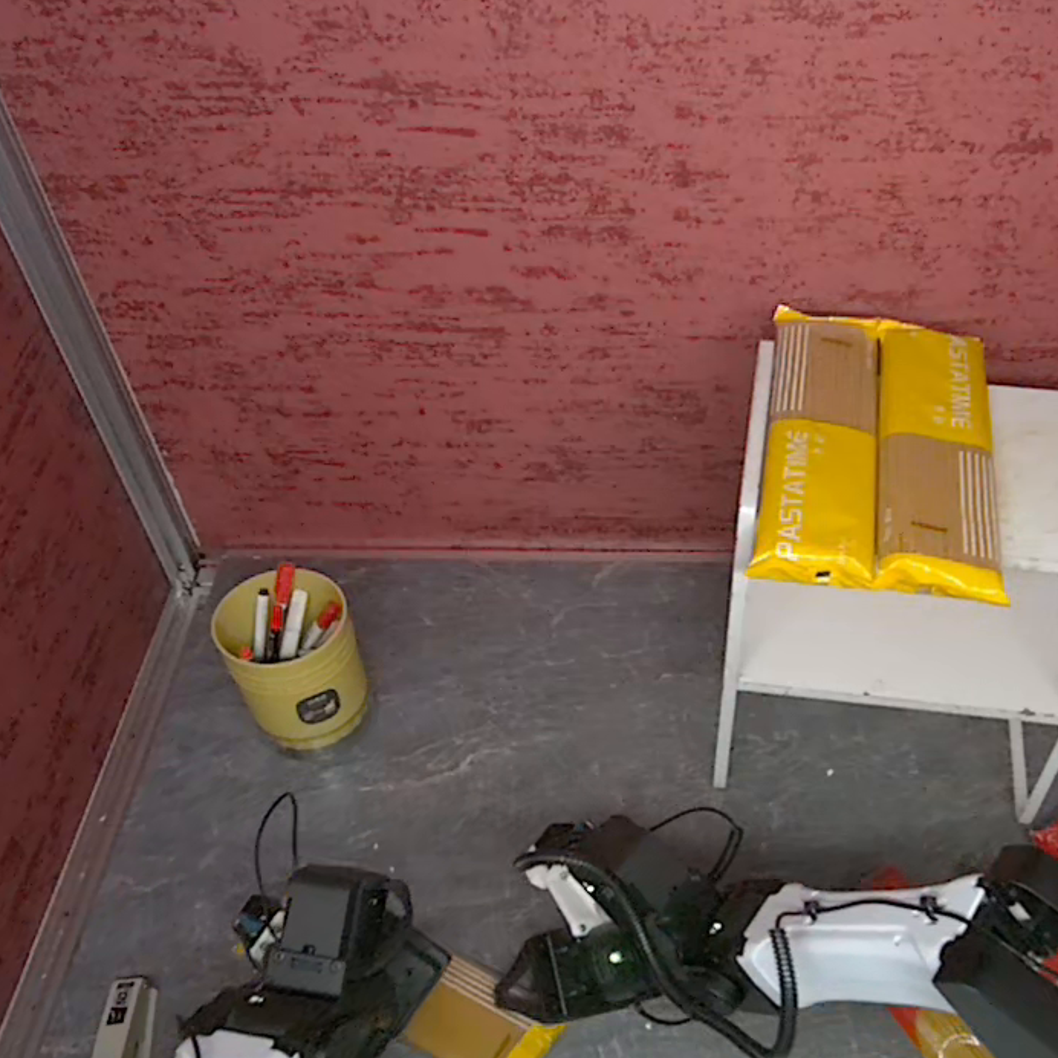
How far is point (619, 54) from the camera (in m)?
0.84
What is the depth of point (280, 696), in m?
0.97
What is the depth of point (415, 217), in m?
0.95
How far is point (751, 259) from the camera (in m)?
0.98
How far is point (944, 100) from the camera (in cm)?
87.0
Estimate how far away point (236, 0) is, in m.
0.82
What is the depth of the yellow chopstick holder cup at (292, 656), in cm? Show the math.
Edge pixels: (264, 567), (321, 746)
Real span ≈ 17.1 cm
Span in pixels = √((321 − 264)² + (746 − 567)²) = 188 px
Focal length ≈ 1110 px
Distance from the camera = focal length × real span ÷ span in pixels = 1110 × 17.1 ÷ 188 = 101.0 cm
